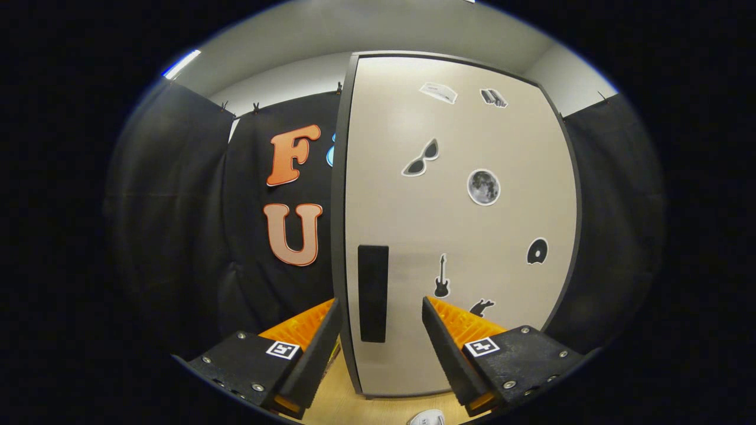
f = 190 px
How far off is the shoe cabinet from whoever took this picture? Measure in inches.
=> 8.0
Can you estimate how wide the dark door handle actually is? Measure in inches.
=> 1.3
